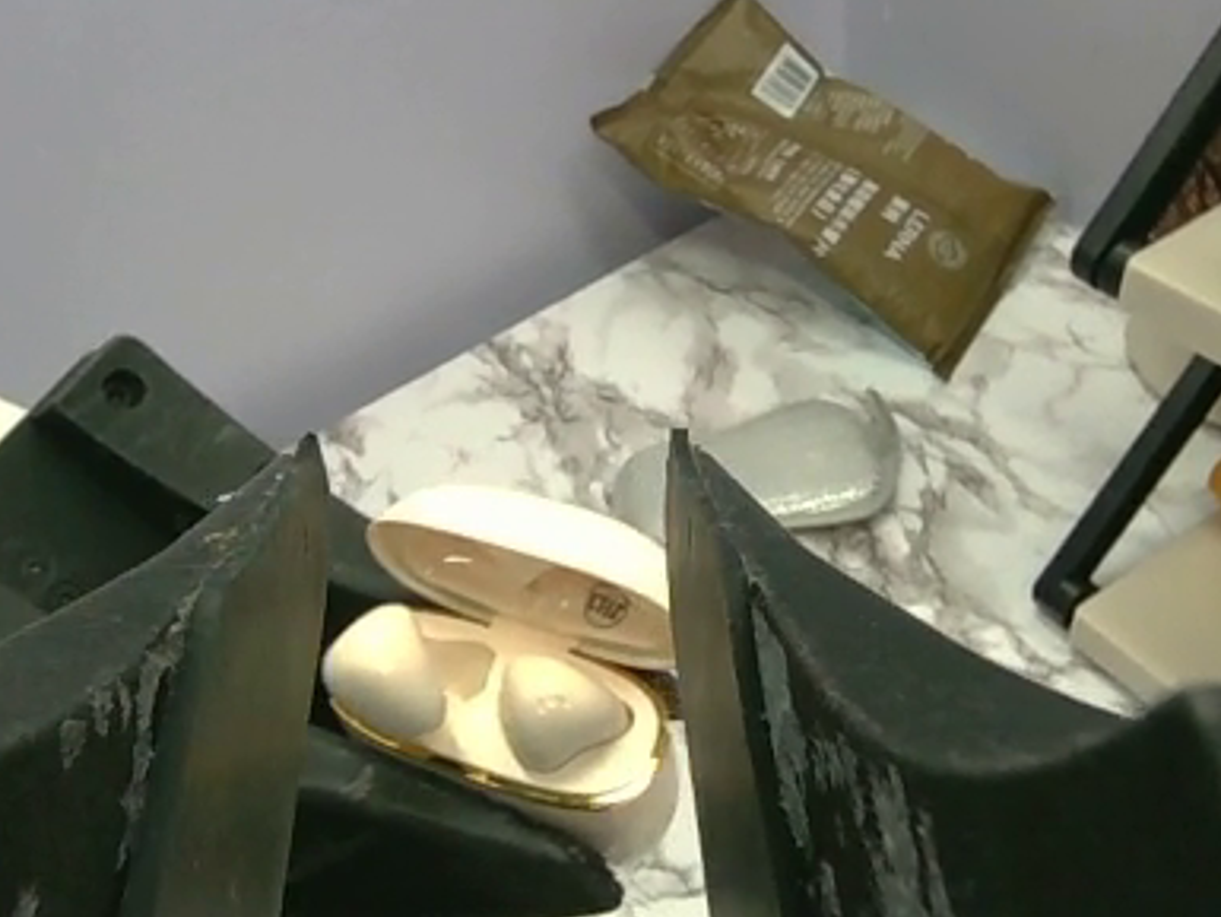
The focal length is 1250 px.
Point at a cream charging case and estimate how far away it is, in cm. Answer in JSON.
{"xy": [505, 693], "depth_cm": 17.8}
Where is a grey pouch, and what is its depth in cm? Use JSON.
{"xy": [822, 464], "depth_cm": 69.2}
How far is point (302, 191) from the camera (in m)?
0.773
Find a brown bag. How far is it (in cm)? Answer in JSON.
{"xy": [743, 125], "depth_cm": 83.0}
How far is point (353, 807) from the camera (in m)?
0.178
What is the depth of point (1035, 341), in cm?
76.5
